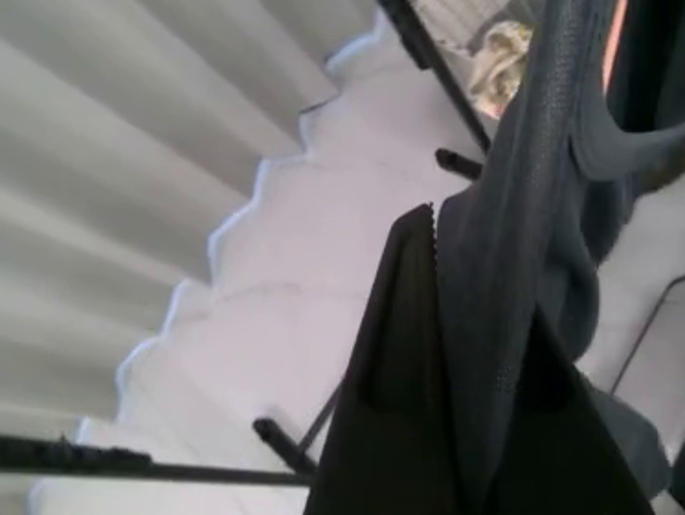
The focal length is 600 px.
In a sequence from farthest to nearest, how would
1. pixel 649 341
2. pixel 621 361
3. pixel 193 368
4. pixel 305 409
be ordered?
pixel 193 368
pixel 305 409
pixel 621 361
pixel 649 341

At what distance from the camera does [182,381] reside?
1.479 metres

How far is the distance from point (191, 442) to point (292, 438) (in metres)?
0.276

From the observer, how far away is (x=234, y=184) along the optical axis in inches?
60.08

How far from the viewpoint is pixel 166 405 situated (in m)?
1.479

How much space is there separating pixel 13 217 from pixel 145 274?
344 millimetres

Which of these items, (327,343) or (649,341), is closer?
(649,341)

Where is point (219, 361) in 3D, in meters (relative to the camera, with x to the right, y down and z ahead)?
(-0.286, 0.245, 1.449)

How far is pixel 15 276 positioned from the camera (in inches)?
49.48

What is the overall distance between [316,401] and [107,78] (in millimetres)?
778

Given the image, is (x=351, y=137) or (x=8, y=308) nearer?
(x=8, y=308)

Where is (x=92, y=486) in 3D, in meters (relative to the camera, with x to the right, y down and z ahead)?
(-0.594, 0.548, 1.490)

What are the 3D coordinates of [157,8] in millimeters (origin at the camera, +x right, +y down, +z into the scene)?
(-356, -482, 1171)

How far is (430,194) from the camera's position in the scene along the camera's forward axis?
1.317 metres

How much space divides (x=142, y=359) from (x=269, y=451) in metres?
0.472

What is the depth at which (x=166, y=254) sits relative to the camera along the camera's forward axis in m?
1.454

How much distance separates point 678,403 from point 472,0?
2.297 ft

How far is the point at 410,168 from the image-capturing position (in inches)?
54.06

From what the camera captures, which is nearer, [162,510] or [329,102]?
[162,510]

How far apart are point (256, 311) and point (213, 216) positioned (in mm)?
287

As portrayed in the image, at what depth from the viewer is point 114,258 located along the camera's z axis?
1.400 meters

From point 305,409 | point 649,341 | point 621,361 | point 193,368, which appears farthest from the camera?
point 193,368

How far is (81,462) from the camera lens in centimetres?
75.7
